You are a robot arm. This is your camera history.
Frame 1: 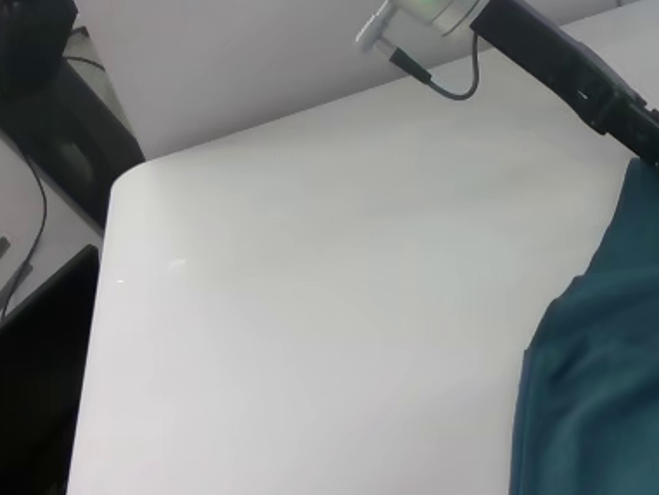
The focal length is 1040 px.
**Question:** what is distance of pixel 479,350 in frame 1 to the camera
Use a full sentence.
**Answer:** The camera sees pixel 479,350 in frame 1 at a depth of 509 mm.

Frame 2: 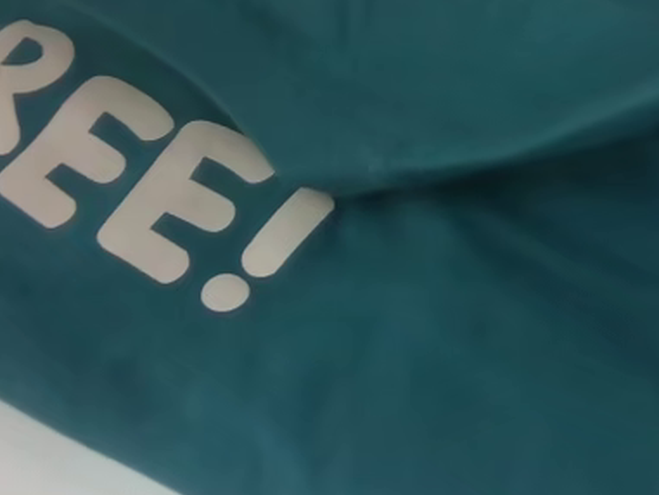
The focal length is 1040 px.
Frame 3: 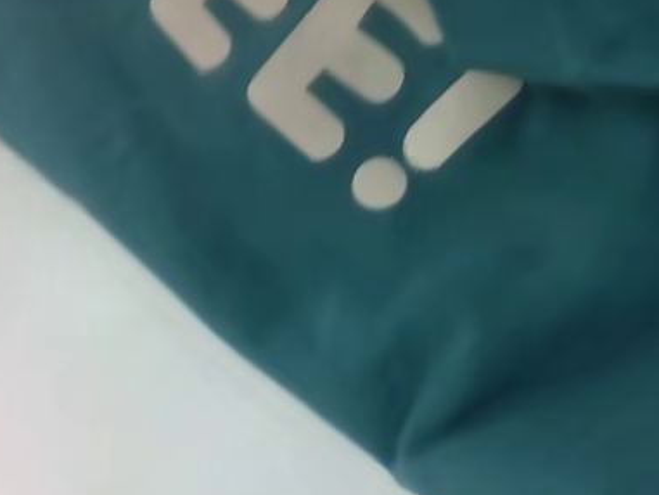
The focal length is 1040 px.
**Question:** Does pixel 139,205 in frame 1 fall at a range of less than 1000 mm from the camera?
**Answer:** Yep.

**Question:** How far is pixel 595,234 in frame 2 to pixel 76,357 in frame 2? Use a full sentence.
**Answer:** A string stretched from pixel 595,234 in frame 2 to pixel 76,357 in frame 2 would measure 151 mm.

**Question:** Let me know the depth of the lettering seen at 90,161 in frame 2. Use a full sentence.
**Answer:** Seen from the camera, the lettering seen at 90,161 in frame 2 lies at a depth of 337 mm.

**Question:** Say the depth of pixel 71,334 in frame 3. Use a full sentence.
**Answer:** Relative to the camera, pixel 71,334 in frame 3 sits at a depth of 301 mm.

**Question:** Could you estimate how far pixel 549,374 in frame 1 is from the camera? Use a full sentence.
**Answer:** The estimated depth of pixel 549,374 in frame 1 from the camera is 469 mm.

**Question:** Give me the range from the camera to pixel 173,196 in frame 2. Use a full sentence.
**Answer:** The distance between the lens and pixel 173,196 in frame 2 is 327 mm.

